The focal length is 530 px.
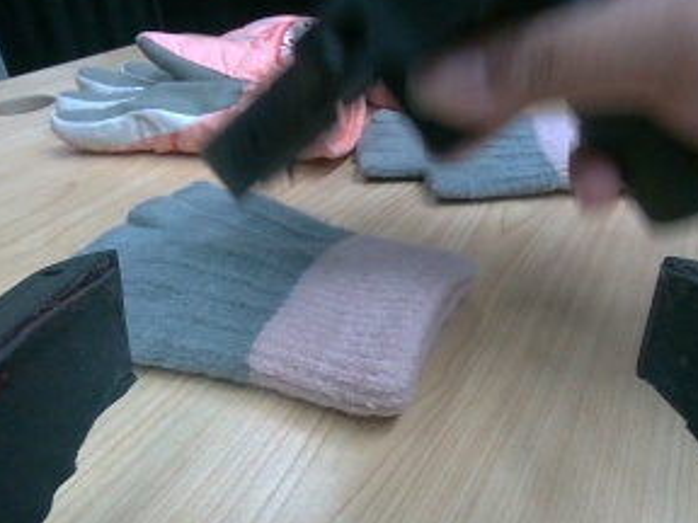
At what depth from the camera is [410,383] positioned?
155 mm

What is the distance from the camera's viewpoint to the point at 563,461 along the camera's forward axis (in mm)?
147

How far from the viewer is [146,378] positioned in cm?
17.1

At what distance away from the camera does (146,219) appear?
0.747 ft

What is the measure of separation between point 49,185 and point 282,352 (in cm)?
20.8

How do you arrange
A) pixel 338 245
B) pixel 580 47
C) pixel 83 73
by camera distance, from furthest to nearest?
pixel 83 73
pixel 338 245
pixel 580 47

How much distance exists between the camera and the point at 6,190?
286 mm

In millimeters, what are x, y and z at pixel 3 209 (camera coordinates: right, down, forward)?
(-181, -27, 267)

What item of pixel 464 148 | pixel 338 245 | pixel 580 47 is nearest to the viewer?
pixel 580 47

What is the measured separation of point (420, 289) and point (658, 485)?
0.282 ft

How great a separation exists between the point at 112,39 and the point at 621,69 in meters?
1.658

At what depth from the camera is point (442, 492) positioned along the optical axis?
14.0 cm

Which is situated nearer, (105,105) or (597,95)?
(597,95)

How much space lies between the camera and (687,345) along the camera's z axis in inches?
3.09

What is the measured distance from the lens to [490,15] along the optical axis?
0.126m

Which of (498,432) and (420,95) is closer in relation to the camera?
(420,95)

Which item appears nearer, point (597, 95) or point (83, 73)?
point (597, 95)

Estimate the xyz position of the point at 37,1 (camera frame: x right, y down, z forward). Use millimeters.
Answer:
(-844, -707, 1374)

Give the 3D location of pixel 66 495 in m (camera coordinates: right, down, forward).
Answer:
(-0.076, 0.063, 0.138)

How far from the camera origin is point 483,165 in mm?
280

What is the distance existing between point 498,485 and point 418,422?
0.028 meters

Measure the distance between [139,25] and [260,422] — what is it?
5.269 ft

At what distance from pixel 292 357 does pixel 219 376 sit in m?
0.026
